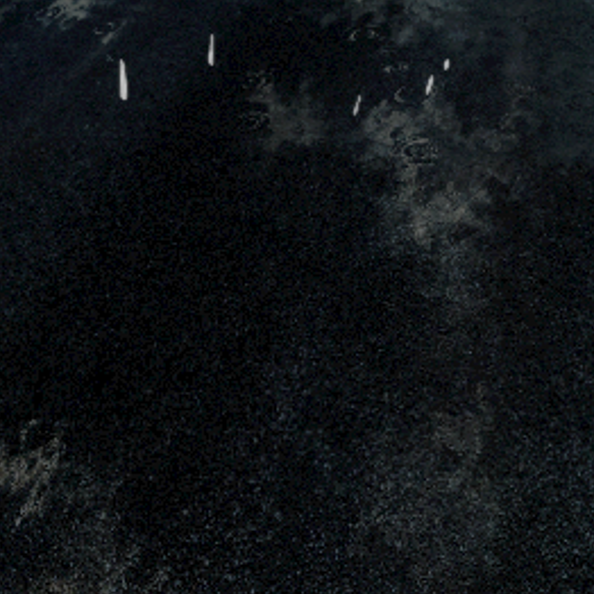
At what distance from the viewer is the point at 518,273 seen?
3822 mm

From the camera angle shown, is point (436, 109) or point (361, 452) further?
point (436, 109)

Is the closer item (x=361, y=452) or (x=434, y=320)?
(x=361, y=452)

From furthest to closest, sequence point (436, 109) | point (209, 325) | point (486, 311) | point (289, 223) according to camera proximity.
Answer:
point (436, 109) → point (289, 223) → point (209, 325) → point (486, 311)

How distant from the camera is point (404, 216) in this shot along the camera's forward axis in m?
4.30

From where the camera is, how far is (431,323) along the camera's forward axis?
374cm

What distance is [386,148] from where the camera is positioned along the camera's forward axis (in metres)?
4.77

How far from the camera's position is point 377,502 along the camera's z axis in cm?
321

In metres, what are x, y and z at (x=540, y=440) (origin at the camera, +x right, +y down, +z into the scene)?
(1.09, 0.63, 3.19)

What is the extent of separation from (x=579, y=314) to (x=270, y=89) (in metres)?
3.08

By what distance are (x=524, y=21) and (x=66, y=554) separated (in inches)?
189

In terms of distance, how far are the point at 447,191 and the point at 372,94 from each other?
127 cm

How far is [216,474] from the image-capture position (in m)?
3.48

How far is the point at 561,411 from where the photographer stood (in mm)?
3254

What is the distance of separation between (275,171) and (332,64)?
1.32 metres

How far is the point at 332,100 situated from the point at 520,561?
11.5 ft

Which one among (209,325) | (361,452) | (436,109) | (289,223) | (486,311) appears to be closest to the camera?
(361,452)

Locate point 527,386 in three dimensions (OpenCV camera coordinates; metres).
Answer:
(1.10, 0.41, 3.38)

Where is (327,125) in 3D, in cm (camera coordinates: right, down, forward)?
(24, -123, 508)

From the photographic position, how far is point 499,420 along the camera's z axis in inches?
130

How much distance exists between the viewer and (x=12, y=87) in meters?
6.37

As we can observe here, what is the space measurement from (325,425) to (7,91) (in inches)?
176
